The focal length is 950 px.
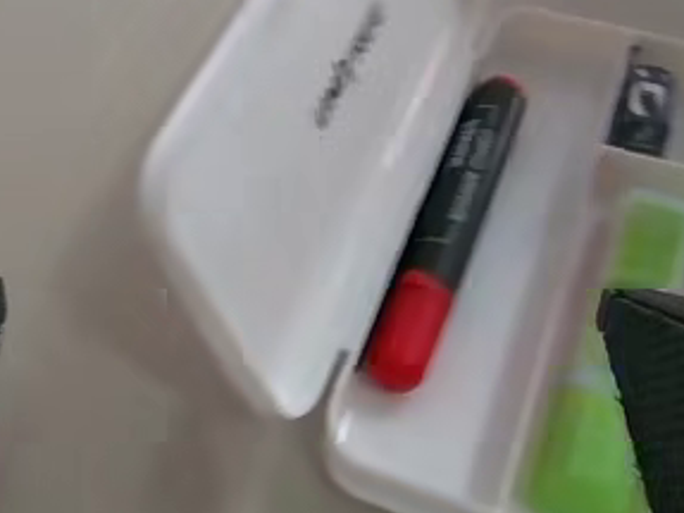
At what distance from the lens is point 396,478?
0.765 feet

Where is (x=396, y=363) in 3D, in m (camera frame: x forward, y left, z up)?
(0.242, -0.013, -0.027)

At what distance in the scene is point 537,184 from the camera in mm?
286

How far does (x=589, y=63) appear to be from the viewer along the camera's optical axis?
0.32m

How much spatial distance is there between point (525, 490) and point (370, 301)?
61 mm

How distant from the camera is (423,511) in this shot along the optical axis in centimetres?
22.9

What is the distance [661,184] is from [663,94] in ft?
0.11

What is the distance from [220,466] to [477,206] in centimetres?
10.3

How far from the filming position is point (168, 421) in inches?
9.53

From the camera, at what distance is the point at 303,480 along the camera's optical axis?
234 millimetres

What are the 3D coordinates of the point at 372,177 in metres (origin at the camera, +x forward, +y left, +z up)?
(0.258, -0.008, 0.021)

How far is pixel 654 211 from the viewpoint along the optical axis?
0.28 meters

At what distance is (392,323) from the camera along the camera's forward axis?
0.812ft

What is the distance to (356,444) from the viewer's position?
0.782 ft

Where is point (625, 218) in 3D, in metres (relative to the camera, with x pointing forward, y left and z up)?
(0.282, -0.081, 0.011)

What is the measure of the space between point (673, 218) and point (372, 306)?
0.10 metres

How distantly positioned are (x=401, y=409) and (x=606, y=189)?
0.320 feet
